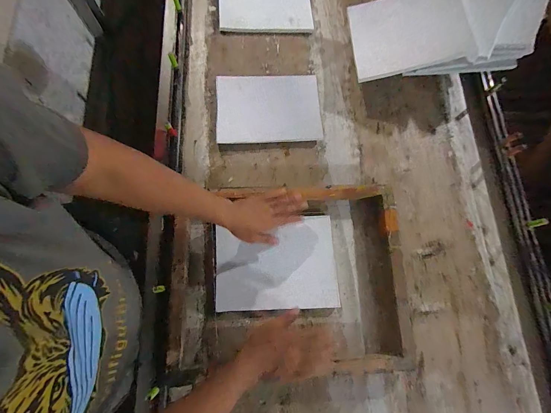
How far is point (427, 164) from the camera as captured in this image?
0.734 meters

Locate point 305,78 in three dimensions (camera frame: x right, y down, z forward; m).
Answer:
(0.083, -0.349, 0.773)

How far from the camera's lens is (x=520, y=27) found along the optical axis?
639 millimetres

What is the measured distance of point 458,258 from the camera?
67.6cm

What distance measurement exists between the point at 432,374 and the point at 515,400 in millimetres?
185

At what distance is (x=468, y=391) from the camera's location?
23.94 inches

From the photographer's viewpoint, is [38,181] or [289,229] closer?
[38,181]

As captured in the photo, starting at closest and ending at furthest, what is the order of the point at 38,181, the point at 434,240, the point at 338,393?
the point at 38,181
the point at 338,393
the point at 434,240

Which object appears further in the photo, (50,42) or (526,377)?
(50,42)

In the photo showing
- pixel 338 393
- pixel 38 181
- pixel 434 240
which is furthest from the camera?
pixel 434 240

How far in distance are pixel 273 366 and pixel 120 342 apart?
0.800 ft

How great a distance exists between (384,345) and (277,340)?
25.2 centimetres

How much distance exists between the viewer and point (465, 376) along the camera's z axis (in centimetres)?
61.4

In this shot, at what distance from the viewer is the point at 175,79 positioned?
28.55 inches

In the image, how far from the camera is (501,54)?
66.9 centimetres

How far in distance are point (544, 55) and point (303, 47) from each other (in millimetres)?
906

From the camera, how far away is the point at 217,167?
708mm

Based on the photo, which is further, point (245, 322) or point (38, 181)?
point (245, 322)

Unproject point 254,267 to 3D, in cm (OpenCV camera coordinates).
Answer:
(-4.8, 14.0, 64.8)

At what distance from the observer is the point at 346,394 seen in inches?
23.63

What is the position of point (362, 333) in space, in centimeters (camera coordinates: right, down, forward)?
(18.9, 27.7, 61.4)

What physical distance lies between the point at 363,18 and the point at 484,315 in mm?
784

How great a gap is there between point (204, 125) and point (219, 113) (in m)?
0.049
